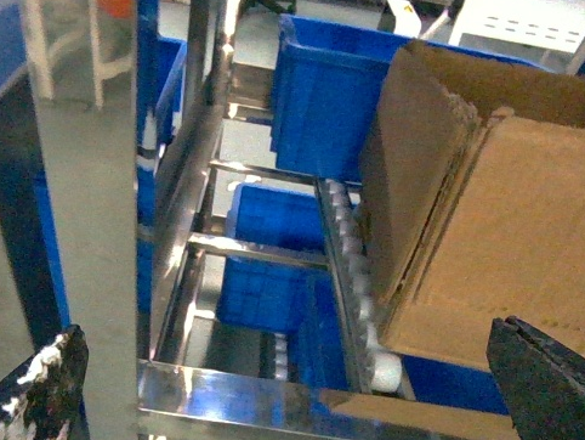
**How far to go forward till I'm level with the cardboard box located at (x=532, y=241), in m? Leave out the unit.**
0.205

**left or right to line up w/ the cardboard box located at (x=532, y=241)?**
right

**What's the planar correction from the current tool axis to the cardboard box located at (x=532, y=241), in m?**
0.182 right, then 0.106 down

